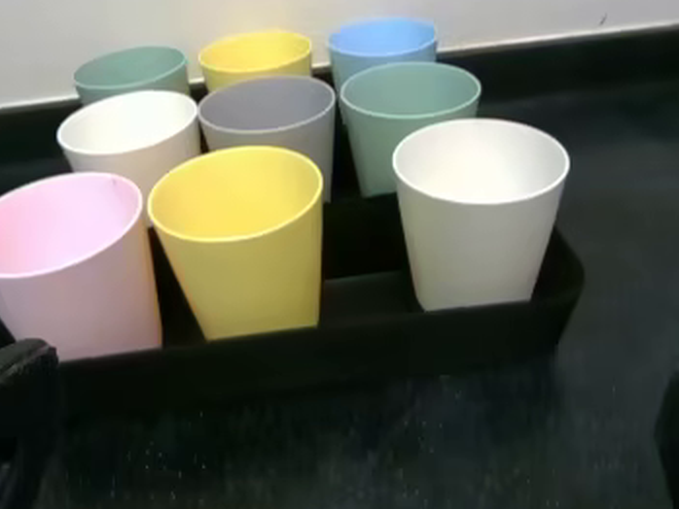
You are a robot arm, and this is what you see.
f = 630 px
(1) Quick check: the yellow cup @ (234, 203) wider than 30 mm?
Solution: Yep
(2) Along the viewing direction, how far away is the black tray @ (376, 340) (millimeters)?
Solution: About 274 mm
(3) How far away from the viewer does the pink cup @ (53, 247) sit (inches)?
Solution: About 11.7 in
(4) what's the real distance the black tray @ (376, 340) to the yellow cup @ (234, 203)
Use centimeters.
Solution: About 9.3 cm
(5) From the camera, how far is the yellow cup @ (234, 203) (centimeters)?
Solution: About 30.1 cm
